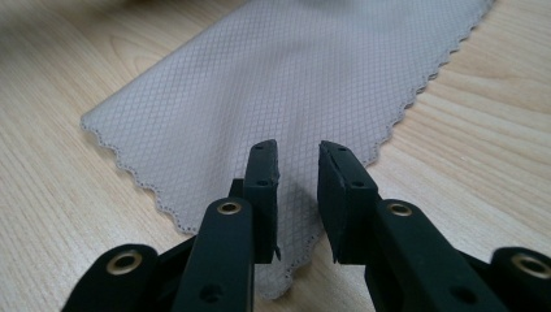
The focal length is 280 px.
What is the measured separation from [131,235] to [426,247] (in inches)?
4.11

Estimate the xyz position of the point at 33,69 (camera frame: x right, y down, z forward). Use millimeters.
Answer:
(-145, -52, 168)

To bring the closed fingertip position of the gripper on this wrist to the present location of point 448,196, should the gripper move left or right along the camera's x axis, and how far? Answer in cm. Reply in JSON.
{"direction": "right", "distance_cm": 6.3}

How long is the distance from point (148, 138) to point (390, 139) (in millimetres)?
115

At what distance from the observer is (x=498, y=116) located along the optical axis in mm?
137

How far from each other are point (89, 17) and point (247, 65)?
12.9 cm

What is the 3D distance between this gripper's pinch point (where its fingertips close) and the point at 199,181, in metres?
0.040

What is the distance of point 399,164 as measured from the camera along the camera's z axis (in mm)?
124

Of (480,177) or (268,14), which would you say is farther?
(268,14)

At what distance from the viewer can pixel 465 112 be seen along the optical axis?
0.455 feet

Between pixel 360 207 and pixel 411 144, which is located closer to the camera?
pixel 360 207

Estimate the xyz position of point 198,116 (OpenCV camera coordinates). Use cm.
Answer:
(-3.9, -2.0, 14.2)

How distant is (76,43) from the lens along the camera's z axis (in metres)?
0.180

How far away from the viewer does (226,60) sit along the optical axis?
16.0cm

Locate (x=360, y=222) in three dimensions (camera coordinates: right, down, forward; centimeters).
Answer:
(2.1, 1.7, 7.1)

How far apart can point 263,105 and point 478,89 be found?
11.3 cm

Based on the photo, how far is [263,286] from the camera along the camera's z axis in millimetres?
98

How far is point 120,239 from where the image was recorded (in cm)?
11.1

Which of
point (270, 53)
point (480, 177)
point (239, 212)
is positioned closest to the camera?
point (239, 212)

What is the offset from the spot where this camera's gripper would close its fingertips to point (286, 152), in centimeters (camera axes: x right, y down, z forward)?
(-0.4, -0.8, 0.3)

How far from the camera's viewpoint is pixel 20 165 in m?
0.131

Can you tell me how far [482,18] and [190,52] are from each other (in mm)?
184

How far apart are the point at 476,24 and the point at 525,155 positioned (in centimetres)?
9.9

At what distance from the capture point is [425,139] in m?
0.131

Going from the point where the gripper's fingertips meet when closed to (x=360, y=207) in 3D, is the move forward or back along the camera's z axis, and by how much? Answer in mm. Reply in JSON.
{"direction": "back", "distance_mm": 43}

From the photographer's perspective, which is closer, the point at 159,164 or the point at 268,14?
the point at 159,164

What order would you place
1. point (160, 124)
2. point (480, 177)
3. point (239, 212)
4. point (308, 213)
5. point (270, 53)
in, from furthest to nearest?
point (270, 53) → point (160, 124) → point (480, 177) → point (308, 213) → point (239, 212)
